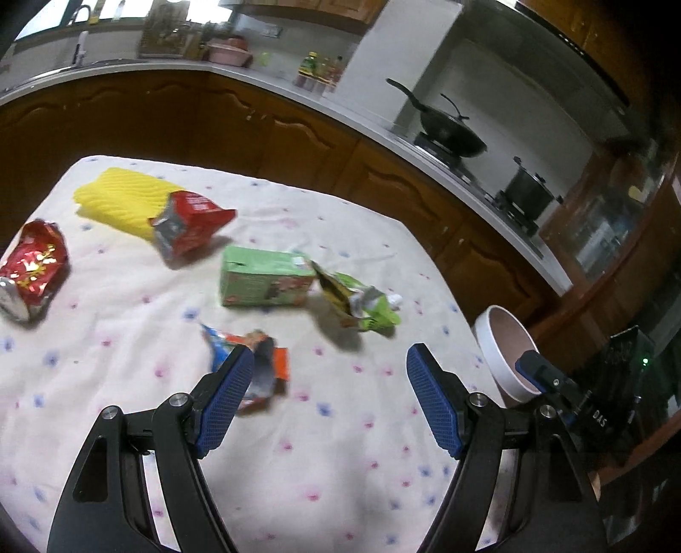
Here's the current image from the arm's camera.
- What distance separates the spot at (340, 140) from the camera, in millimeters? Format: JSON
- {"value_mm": 825}
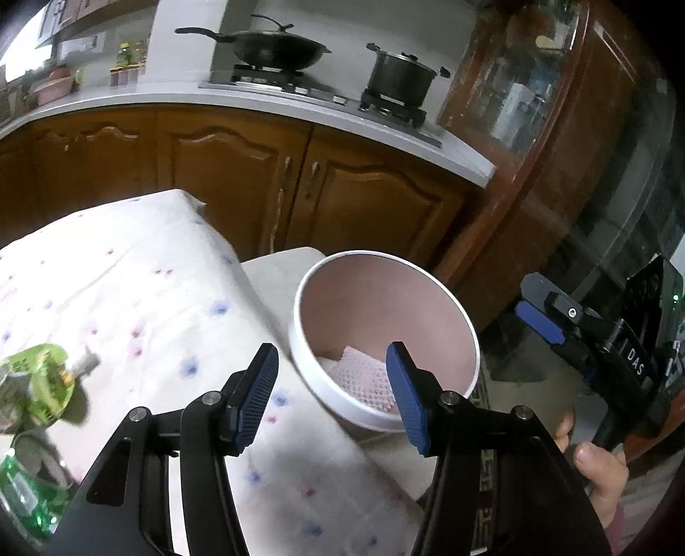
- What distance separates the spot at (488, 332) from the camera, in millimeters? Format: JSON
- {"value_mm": 975}
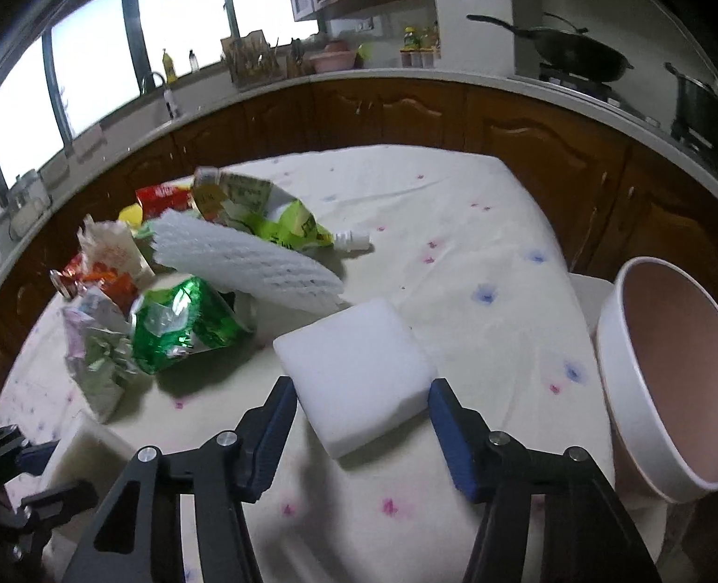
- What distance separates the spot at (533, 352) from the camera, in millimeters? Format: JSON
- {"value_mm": 136}
